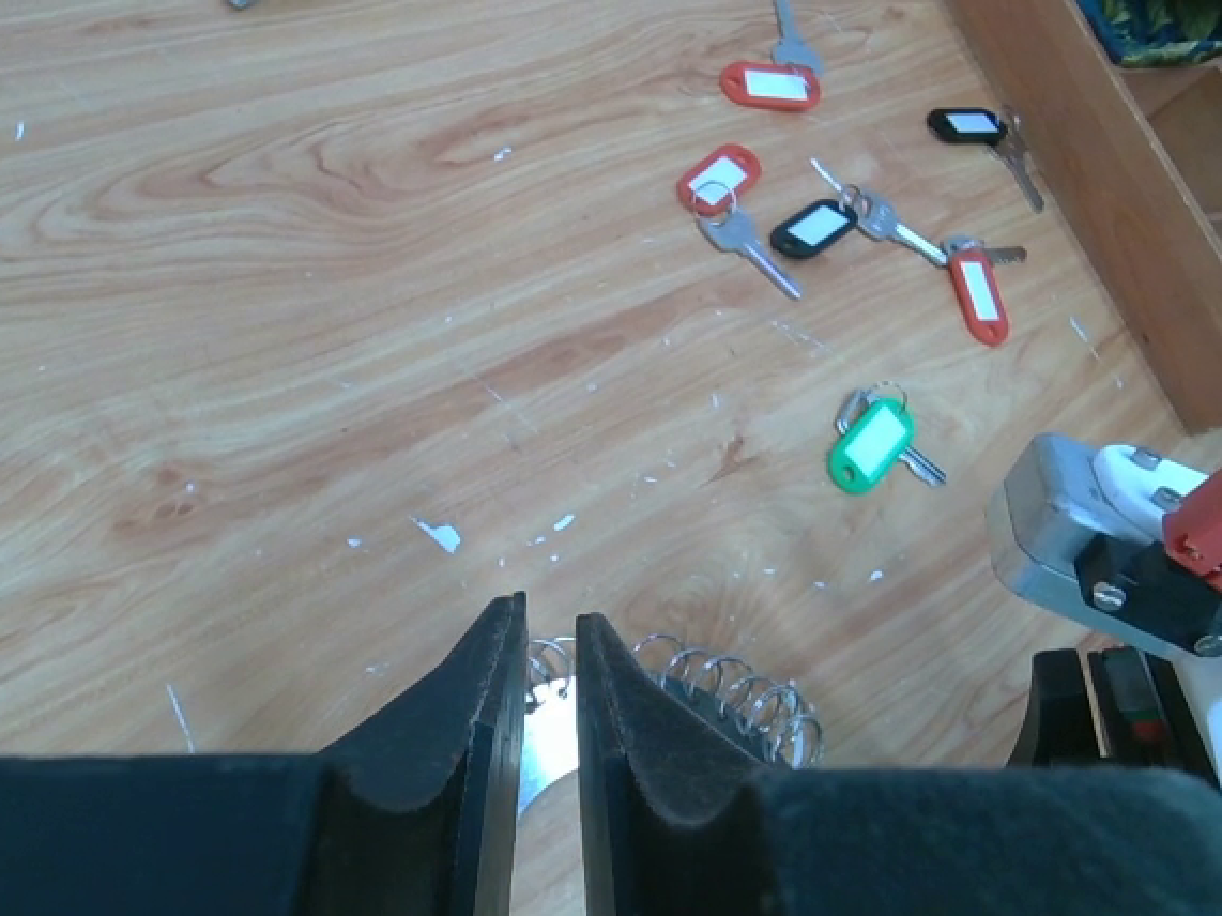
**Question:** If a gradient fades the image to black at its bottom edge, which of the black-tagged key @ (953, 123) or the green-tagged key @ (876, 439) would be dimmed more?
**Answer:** the green-tagged key

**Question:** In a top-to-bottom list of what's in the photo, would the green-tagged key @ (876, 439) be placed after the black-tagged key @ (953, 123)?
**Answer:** yes

